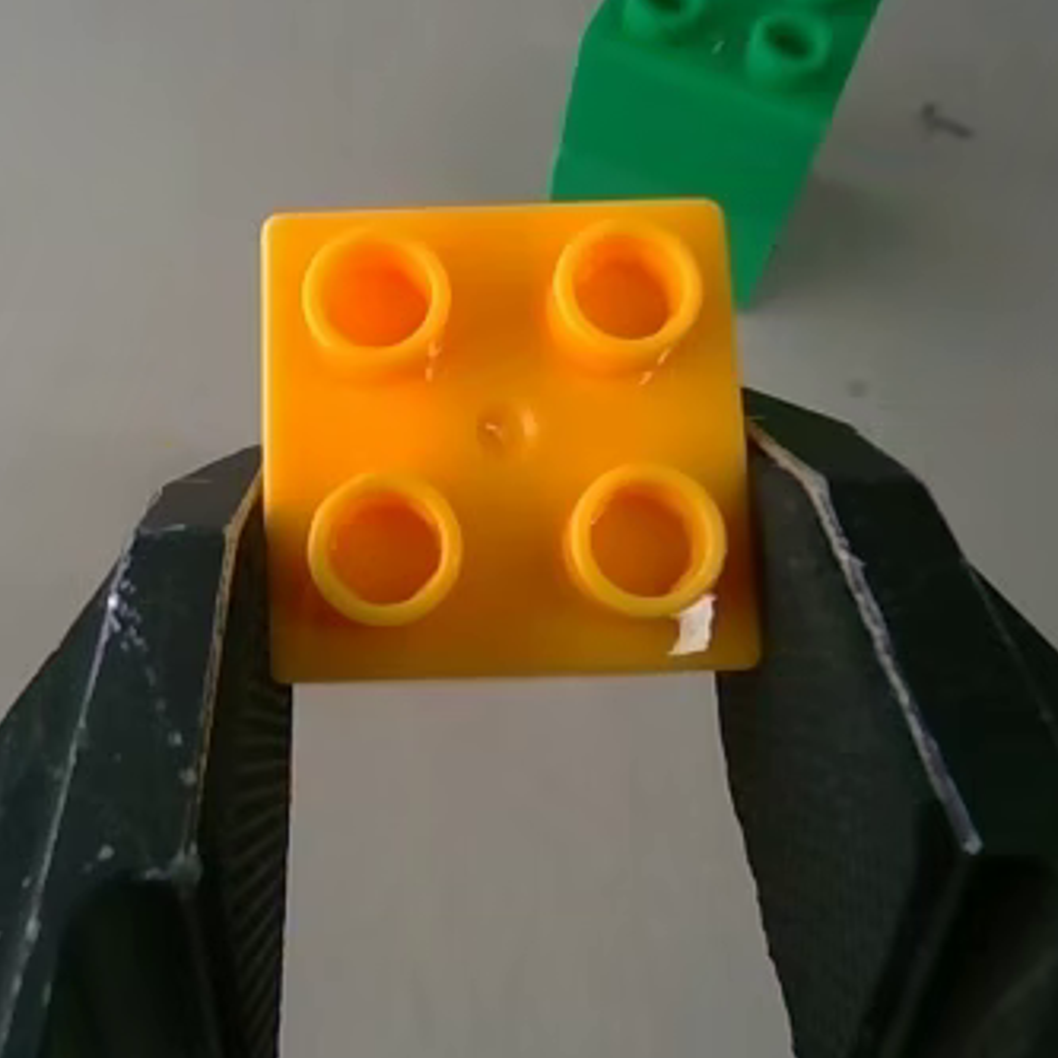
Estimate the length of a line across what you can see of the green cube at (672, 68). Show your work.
Physical size ≈ 3.1 cm
Opposite edges: (586, 32), (820, 132)
Size in the image = sqrt((820 - 586)^2 + (132 - 32)^2) = 254 px
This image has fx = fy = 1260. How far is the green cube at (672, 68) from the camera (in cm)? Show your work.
Distance = focal length * physical size / size in the image = 1260 * 3.1 / 254 = 15.4 cm
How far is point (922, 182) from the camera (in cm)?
18.3
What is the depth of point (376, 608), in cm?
8.3
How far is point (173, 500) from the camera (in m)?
0.09
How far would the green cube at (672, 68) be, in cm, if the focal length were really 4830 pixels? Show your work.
Distance = focal length * physical size / size in the image = 4830 * 3.1 / 254 = 58.9 cm
